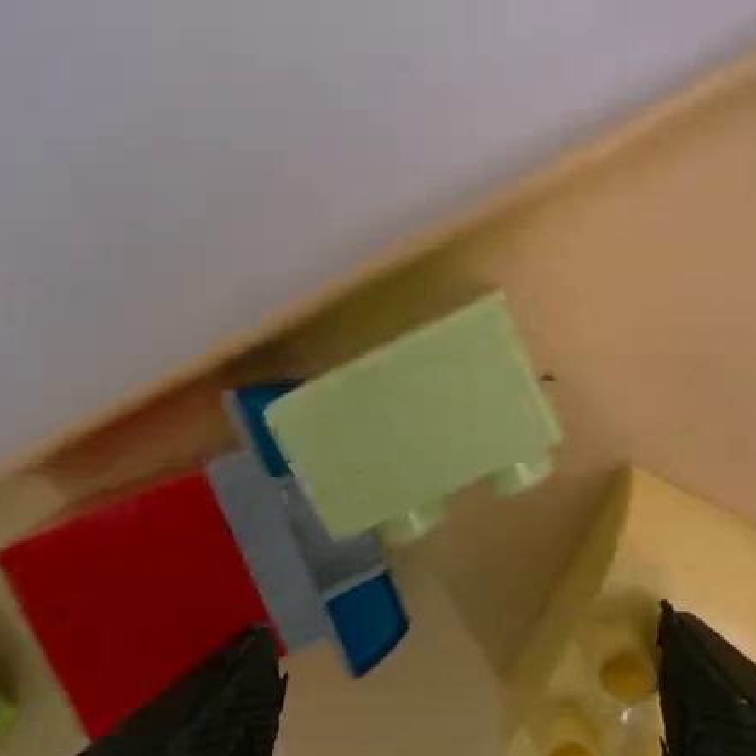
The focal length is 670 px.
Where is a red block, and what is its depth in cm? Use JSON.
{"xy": [131, 591], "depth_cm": 9.7}
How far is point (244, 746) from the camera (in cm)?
8.1
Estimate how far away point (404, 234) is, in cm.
10.9
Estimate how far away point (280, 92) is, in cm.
10.7
